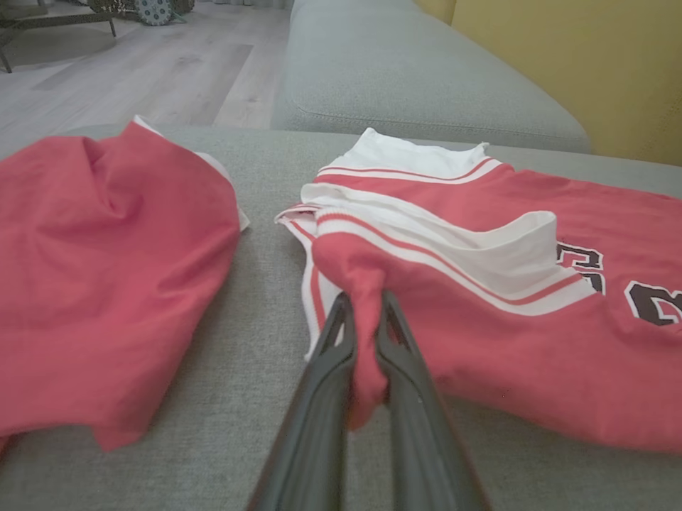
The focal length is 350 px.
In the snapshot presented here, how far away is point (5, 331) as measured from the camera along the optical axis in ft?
0.452

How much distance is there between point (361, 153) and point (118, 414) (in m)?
0.255

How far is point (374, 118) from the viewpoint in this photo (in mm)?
535

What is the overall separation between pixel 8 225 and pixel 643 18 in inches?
33.78

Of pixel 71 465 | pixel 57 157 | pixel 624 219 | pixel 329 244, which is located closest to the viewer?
pixel 329 244

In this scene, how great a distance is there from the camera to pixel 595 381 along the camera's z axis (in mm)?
140

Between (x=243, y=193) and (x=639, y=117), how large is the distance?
2.213 ft

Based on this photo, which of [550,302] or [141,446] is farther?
[550,302]

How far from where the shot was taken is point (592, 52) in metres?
0.650

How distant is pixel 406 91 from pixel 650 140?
1.387 ft

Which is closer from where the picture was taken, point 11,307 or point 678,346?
point 11,307

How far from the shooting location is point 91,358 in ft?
0.421

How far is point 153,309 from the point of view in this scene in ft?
0.495

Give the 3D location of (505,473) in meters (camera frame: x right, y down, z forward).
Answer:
(0.071, 0.094, 0.139)

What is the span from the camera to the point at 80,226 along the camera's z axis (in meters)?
0.172

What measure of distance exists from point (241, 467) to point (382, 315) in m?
0.097

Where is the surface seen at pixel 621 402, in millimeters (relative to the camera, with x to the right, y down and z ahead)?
(121, 63, 136)

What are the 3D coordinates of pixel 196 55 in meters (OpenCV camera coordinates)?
(-0.728, -1.011, 1.820)

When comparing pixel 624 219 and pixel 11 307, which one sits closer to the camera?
pixel 11 307

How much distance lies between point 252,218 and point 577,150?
0.619 m

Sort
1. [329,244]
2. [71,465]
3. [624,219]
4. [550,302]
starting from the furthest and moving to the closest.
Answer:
[624,219] → [550,302] → [71,465] → [329,244]

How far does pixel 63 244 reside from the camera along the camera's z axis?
168 mm

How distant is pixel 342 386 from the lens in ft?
0.235
